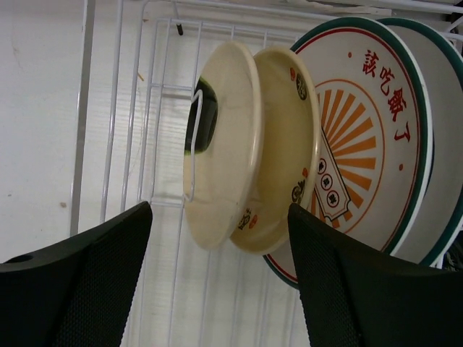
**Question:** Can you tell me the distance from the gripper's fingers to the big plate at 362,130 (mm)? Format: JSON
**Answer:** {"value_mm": 96}

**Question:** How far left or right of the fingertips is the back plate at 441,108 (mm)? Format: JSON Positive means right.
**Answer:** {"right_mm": 102}

